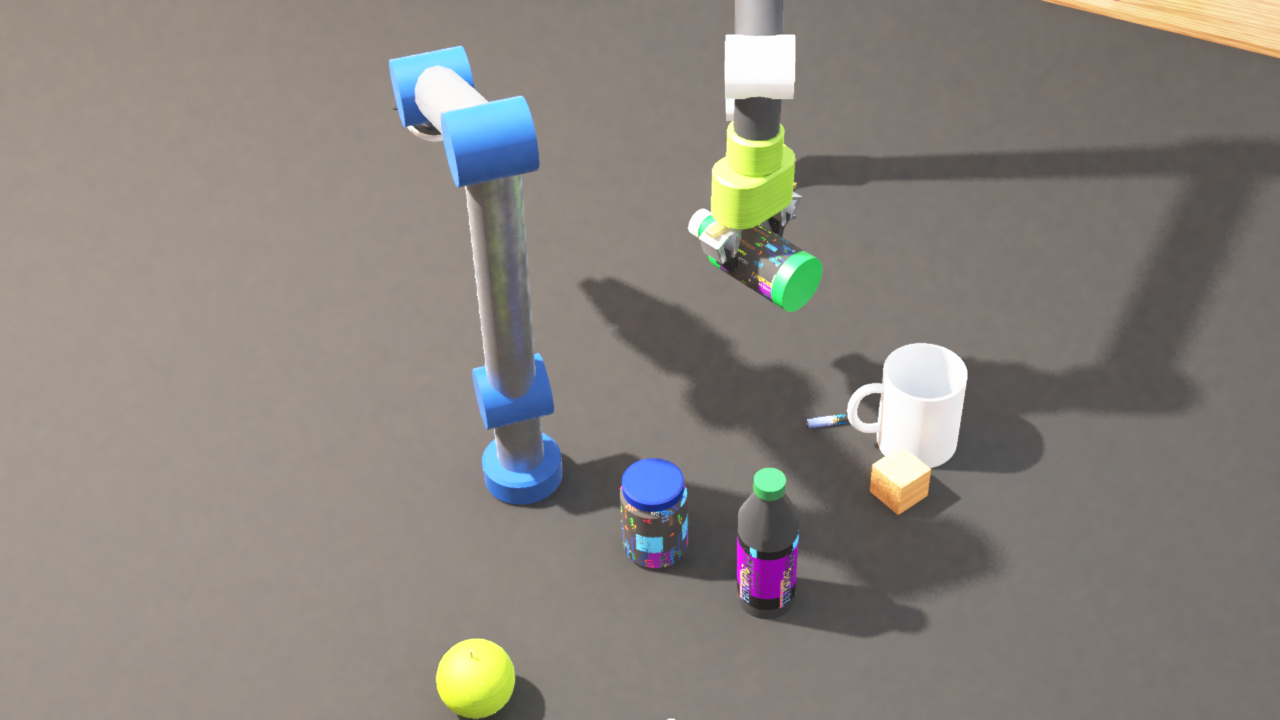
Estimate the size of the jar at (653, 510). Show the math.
Real size ~ 11.5 cm
Opposite edges: (652, 458), (655, 567)
Size in the image = sqrt((655 - 652)**2 + (567 - 458)**2) = 109 px
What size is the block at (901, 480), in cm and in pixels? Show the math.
Real size ~ 6.1 cm
Opposite edges: (878, 461), (921, 498)
Size in the image = sqrt((921 - 878)**2 + (498 - 461)**2) = 57 px
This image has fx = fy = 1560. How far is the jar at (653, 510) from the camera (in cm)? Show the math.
Distance = focal length * real size / size in the image = 1560 * 11.5 / 109 = 164.6 cm
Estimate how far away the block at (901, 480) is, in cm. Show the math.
Distance = focal length * real size / size in the image = 1560 * 6.1 / 57 = 166.9 cm
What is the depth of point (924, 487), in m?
1.661
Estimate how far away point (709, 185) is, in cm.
208.4
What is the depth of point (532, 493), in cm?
167.4
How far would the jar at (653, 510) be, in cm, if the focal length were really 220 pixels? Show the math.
Distance = focal length * real size / size in the image = 220 * 11.5 / 109 = 23.2 cm
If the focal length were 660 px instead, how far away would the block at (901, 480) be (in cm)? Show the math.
Distance = focal length * real size / size in the image = 660 * 6.1 / 57 = 70.6 cm
